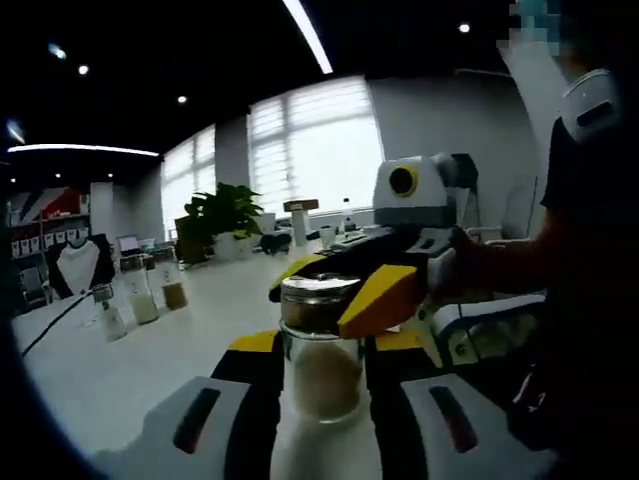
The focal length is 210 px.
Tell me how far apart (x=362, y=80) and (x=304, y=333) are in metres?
2.91

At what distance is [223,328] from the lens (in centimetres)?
25.8

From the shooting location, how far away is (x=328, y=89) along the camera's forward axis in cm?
223.1

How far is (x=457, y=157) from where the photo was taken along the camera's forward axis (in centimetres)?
168.1

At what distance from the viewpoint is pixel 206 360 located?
178 mm

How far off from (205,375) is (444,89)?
301.4cm

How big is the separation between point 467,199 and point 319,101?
6.900ft

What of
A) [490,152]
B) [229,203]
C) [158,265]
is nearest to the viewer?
[158,265]

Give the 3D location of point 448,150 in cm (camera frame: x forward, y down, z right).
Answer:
(192.7, -99.2, 138.2)

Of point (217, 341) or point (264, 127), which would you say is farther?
point (264, 127)

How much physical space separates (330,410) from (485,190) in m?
2.61

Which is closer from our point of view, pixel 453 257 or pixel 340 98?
pixel 453 257

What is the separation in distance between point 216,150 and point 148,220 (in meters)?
2.52

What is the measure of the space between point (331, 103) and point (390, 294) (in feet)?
9.07

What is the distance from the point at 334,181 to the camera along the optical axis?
2.38m

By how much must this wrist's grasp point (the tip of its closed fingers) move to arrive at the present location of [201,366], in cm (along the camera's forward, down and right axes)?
(4.1, 8.7, -13.3)

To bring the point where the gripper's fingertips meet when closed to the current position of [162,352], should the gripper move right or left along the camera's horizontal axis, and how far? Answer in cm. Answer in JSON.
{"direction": "left", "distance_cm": 21.0}

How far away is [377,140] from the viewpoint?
2185 millimetres

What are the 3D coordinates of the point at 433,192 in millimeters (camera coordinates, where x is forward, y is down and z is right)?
(152, -37, 87)

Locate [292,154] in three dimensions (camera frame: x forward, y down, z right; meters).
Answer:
(2.462, -1.052, -0.429)

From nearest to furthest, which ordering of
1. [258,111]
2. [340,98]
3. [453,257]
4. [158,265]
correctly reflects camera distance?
1. [453,257]
2. [158,265]
3. [340,98]
4. [258,111]

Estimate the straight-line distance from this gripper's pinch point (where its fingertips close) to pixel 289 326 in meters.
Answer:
0.03

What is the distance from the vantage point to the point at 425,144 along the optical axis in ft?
6.55

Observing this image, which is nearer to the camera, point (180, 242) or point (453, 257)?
point (453, 257)

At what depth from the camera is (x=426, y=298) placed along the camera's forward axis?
11.4 cm

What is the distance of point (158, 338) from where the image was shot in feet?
0.69

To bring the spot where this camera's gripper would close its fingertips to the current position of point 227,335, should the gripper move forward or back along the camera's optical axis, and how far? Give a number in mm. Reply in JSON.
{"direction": "forward", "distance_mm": 113}
